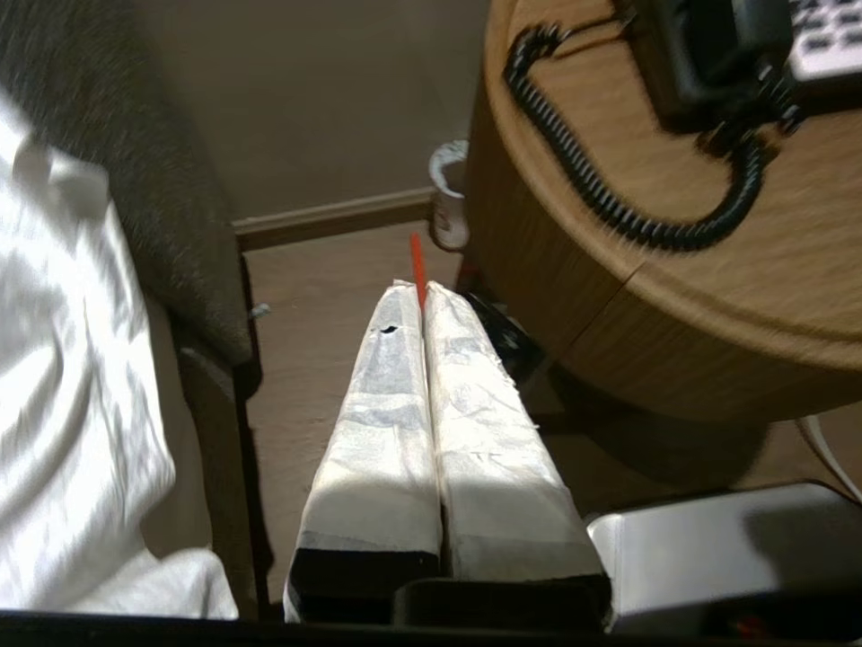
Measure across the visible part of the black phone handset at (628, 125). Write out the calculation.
Real size ≈ 14.9 cm
Opposite edges: (534, 125), (797, 125)
Size in the image = 797 - 534 = 263 px
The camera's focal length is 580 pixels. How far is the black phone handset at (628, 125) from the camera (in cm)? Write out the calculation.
Depth = focal length · real size / size in the image = 580 · 14.9 / 263 = 32.9 cm
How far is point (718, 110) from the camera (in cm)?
33.4
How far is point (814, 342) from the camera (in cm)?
29.7
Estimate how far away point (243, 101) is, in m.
0.704
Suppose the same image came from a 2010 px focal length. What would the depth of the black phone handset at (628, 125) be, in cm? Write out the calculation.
Depth = focal length · real size / size in the image = 2010 · 14.9 / 263 = 113.9 cm
